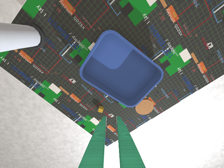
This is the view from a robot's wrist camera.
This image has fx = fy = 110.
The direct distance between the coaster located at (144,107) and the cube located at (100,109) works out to 22.1cm.
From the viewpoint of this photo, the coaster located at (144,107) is 54.7cm away.
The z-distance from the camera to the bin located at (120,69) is 46.8cm.
